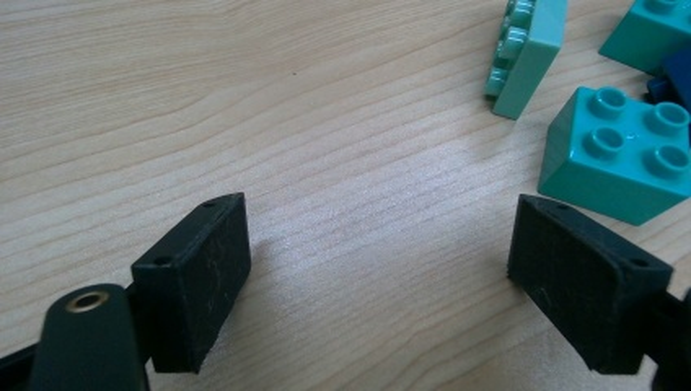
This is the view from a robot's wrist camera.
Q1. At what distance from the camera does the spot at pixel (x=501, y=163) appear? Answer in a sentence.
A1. The depth of the spot at pixel (x=501, y=163) is 12.1 cm.

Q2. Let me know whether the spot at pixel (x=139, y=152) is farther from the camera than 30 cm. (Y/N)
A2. N

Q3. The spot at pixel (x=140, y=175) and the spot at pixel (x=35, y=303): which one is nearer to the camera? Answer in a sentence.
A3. In the comparison between the spot at pixel (x=140, y=175) and the spot at pixel (x=35, y=303), the closer to the camera is the spot at pixel (x=35, y=303).

